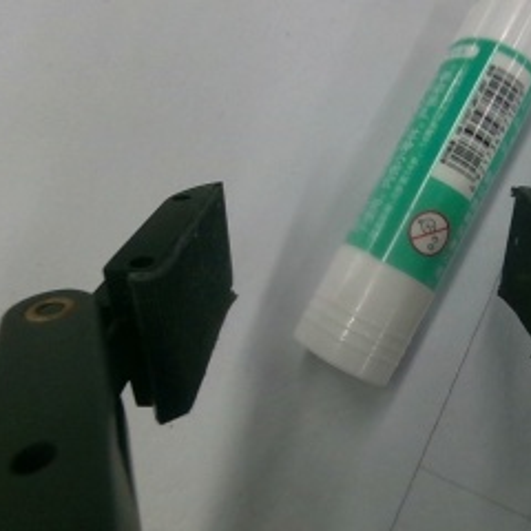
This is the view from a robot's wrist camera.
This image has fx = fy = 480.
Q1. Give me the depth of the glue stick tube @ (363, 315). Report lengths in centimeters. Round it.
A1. 11 centimeters.

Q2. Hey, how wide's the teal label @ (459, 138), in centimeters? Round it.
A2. 2 centimeters.

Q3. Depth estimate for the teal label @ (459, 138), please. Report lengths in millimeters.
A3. 108 millimeters.

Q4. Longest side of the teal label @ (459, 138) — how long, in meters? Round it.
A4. 0.06 meters.

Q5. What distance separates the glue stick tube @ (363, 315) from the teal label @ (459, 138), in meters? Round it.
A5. 0.05 meters.

